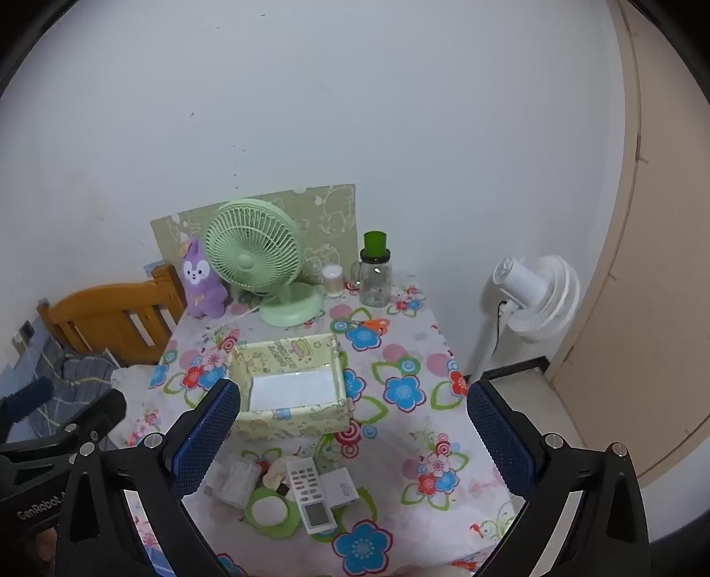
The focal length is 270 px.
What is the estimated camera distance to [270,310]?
687mm

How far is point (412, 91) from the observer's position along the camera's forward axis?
50.4 centimetres

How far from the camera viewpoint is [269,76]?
1.463ft

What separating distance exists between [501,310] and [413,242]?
1.129 ft

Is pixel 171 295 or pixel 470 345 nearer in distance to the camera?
pixel 171 295

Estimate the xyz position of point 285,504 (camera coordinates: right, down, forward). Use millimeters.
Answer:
(-100, 294, 313)

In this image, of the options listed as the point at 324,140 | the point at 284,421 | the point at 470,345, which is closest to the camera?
the point at 284,421

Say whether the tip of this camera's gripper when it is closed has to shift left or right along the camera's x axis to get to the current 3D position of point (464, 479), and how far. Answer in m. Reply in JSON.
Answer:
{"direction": "right", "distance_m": 0.176}

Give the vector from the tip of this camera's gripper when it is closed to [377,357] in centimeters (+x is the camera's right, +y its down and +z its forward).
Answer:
(5.1, 7.6, 43.9)

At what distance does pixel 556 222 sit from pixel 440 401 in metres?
0.797

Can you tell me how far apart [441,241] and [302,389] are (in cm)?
57.2

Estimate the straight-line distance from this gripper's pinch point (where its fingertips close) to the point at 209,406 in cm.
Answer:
6.9

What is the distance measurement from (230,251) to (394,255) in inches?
18.48

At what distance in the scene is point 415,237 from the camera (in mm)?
756

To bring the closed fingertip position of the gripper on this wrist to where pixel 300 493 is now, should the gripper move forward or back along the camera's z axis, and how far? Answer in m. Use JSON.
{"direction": "forward", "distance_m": 0.191}

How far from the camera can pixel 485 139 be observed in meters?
0.585

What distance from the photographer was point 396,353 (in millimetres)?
575

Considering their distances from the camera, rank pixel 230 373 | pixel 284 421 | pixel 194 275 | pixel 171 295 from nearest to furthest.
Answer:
pixel 284 421, pixel 230 373, pixel 194 275, pixel 171 295

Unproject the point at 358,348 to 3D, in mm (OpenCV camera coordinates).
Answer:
(13, 97, 592)

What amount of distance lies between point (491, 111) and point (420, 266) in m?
0.526

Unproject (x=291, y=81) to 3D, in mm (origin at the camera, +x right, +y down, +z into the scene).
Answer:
(-142, -513, 463)

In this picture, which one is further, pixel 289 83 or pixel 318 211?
pixel 318 211

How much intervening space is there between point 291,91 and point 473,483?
85.8 centimetres

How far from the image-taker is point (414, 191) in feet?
2.206

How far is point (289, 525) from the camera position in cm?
29.8

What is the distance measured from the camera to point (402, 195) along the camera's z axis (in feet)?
2.221

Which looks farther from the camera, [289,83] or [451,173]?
[451,173]
